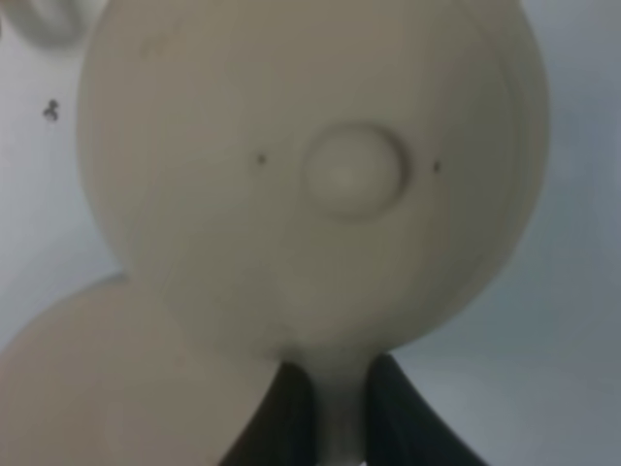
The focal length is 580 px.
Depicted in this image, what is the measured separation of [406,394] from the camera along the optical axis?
0.323 ft

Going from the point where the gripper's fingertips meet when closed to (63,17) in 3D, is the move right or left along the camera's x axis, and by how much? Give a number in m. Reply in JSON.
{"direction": "left", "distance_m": 0.078}

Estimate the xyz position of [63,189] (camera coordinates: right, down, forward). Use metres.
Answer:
(-0.077, -0.015, 0.185)

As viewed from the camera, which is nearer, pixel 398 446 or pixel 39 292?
pixel 398 446

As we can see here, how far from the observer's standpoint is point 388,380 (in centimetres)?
10.3

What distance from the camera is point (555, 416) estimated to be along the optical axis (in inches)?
9.08

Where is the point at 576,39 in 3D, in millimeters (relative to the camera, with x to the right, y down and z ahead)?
(85, -63, 187)

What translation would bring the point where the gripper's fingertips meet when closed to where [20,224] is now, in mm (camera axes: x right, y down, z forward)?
(-95, -35, 65)

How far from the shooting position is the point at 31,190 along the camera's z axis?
0.184 metres

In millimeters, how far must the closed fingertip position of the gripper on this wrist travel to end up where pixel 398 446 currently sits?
37

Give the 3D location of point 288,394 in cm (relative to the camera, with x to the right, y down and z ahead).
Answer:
(-0.3, 2.7, 9.9)

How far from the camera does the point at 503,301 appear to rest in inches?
8.37

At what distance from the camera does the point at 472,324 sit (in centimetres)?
21.5

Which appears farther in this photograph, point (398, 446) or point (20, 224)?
point (20, 224)

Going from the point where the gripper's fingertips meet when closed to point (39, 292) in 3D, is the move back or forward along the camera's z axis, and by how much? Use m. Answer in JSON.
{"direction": "forward", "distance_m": 0.069}

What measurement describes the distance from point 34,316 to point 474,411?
162 millimetres

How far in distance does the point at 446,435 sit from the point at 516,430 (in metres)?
0.163

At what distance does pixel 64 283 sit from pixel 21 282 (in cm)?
1.3

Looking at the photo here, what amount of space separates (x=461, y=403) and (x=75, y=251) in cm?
15.0

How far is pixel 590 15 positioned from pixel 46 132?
175 millimetres

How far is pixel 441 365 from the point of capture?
22.0 cm

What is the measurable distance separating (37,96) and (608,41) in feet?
0.592

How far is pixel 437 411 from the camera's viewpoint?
0.221m

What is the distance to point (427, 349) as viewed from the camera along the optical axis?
216mm

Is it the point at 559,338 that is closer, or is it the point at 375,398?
the point at 375,398
